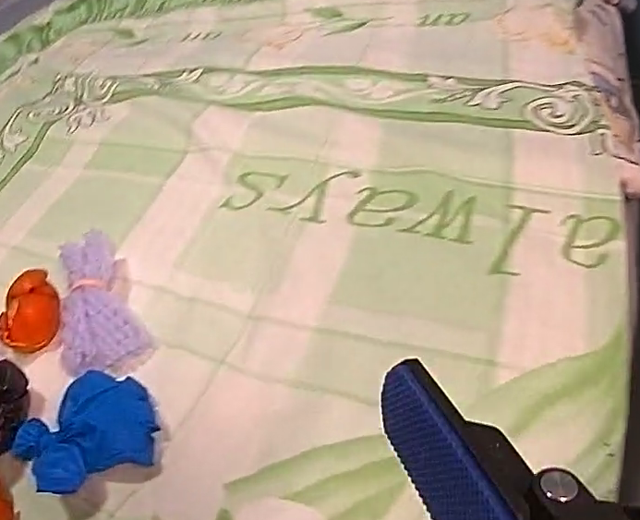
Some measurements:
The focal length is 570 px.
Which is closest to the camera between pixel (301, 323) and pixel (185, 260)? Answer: That's pixel (301, 323).
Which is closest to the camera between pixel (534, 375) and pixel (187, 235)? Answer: That's pixel (534, 375).
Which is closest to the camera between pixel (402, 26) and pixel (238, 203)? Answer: That's pixel (238, 203).
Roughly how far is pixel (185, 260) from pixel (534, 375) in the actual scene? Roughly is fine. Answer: About 11 inches, straight-line.
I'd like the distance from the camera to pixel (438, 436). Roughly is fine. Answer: 4 inches.
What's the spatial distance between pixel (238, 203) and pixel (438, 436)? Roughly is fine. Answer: Around 16 inches, point to point.
